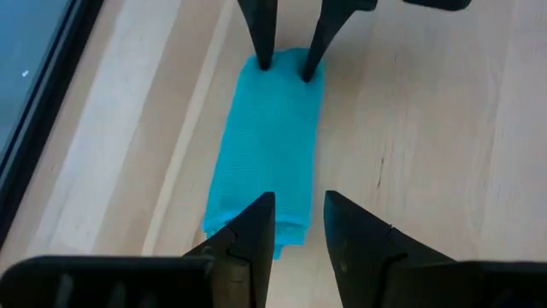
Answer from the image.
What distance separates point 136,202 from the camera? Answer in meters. 0.242 m
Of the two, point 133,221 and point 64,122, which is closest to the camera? point 133,221
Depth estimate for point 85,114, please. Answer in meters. 0.280 m
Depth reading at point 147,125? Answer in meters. 0.259 m
